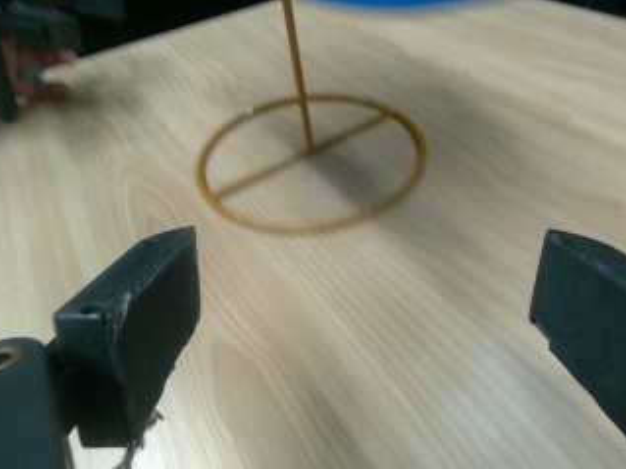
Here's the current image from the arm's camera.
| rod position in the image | [295, 65] |
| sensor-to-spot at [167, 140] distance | 33.5 centimeters |
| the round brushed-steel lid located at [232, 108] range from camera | no round brushed-steel lid in this image |
